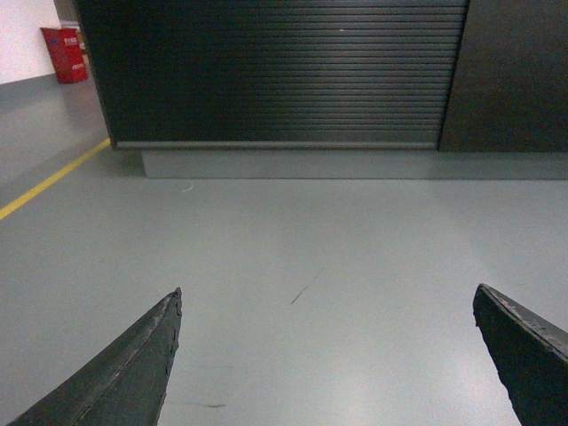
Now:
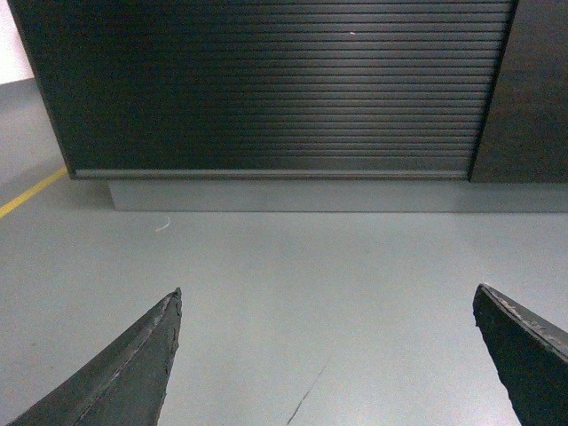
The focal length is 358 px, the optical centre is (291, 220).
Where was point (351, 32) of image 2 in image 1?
[341, 29]
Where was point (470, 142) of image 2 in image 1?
[438, 118]
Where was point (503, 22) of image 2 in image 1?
[458, 22]
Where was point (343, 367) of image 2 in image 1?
[334, 276]
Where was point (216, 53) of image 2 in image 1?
[234, 45]
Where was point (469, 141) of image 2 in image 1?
[437, 117]
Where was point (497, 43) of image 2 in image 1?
[455, 38]
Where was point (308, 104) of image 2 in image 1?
[307, 86]
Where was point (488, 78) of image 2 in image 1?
[449, 66]
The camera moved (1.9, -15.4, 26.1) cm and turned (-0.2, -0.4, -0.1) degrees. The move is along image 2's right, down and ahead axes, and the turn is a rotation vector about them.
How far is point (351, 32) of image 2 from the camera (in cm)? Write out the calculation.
In image 1: (341, 29)
Lens distortion: small
Without the rotation = (341, 29) rotated by (0.2, 0.4, 0.1) degrees = (344, 27)
Parallax in x = 344 - 351 = -7 px, too small to triangulate
Depth ~ 95.8 cm
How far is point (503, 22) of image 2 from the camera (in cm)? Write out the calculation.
In image 1: (458, 22)
Lens distortion: small
Without the rotation = (458, 22) rotated by (0.2, 0.4, 0.1) degrees = (462, 20)
Parallax in x = 462 - 503 = -41 px
Pixels from centre = 462 - 291 = 171 px
Depth = (focal length * move right - pixels from centre * move ahead) / parallax = (358 * 1.9 - 171 * 26.1) / (-41) = (680.2 - 4463.1) / (-41) = -3782.9 / (-41) = 92.3 cm
